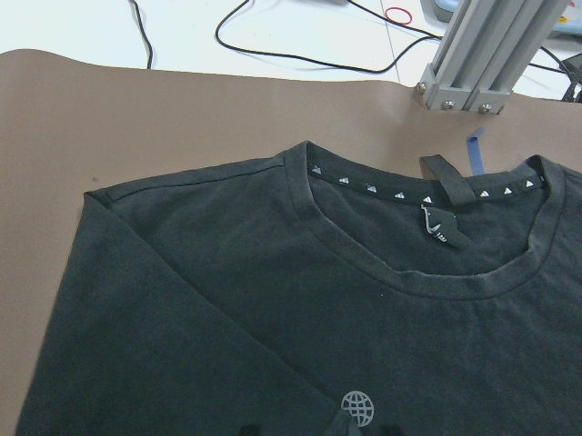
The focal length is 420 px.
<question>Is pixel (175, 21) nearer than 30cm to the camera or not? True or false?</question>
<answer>False.</answer>
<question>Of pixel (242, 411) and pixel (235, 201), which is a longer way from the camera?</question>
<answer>Pixel (235, 201).</answer>
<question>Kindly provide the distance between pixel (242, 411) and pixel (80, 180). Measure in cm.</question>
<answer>18.4cm.</answer>
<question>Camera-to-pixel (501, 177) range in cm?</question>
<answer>31.3cm.</answer>
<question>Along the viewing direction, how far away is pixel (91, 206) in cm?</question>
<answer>26.8cm.</answer>
